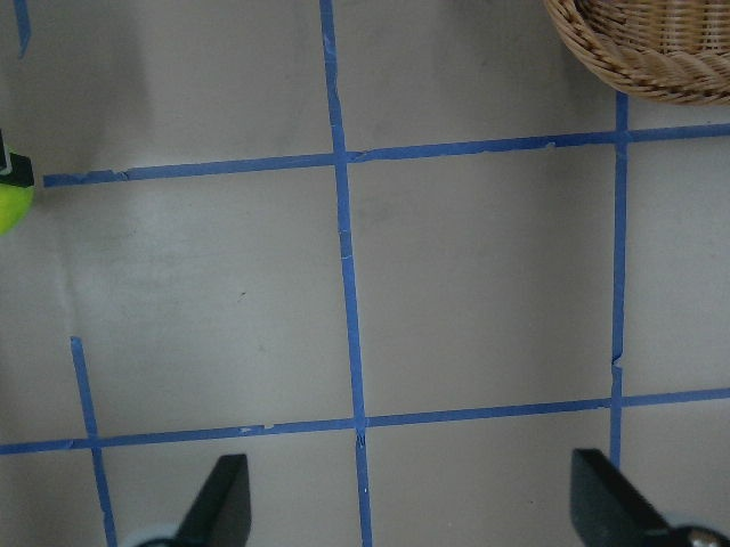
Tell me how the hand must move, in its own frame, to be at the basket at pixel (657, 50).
right 217 millimetres, then up 205 millimetres, then forward 283 millimetres

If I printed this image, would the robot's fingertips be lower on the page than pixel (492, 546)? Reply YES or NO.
NO

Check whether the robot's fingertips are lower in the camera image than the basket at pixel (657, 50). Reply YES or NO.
YES

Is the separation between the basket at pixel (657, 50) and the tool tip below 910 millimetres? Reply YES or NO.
YES

